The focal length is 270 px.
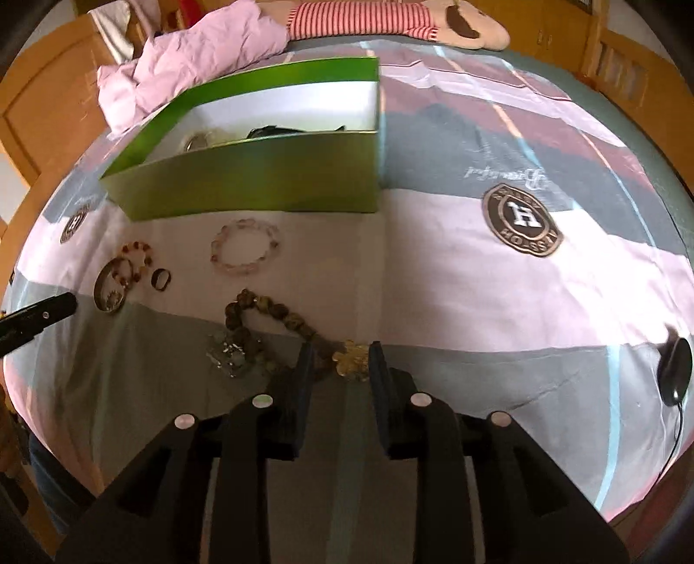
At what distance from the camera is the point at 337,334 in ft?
0.517

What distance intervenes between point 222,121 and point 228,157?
0.235 meters

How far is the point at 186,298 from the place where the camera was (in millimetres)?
178

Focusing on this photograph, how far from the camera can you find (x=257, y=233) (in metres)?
0.199

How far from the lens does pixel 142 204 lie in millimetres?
204

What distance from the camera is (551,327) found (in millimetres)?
143

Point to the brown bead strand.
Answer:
(260,316)

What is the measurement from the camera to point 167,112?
0.785 ft

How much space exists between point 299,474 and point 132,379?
144 millimetres

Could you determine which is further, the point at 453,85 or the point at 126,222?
the point at 453,85

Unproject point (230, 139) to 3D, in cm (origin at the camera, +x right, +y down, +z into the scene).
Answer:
(-14.1, -17.9, 27.9)

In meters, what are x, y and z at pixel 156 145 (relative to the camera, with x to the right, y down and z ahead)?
(-0.235, -0.172, 0.243)

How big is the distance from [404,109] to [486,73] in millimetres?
364

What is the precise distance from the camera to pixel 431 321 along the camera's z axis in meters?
0.157

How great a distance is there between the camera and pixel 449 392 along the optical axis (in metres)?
0.135

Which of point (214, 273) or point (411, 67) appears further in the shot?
point (411, 67)

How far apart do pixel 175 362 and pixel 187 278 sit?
0.221 feet

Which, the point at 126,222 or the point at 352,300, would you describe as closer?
the point at 352,300
